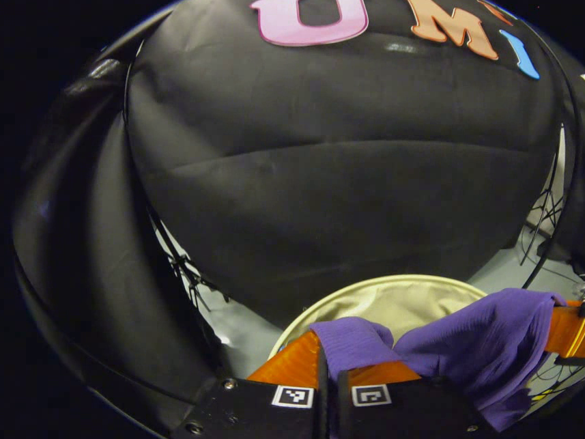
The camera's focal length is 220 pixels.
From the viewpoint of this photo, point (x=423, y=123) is 37.6cm away.
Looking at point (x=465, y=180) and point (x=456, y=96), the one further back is point (x=465, y=180).
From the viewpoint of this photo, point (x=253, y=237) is 52.5cm away.
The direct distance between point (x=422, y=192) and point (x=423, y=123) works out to 18.9cm.
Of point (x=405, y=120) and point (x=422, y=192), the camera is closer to point (x=405, y=120).
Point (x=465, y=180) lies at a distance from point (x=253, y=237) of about 56.7cm.
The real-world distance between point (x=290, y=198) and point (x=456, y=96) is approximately 49.3cm.
